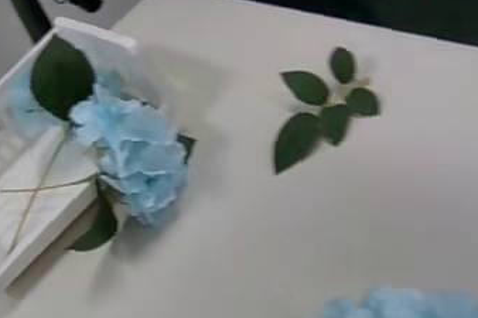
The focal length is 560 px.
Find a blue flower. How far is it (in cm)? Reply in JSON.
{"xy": [137, 151], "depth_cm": 59.8}
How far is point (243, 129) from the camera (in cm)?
65.3
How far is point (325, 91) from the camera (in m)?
0.60
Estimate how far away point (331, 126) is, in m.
0.57
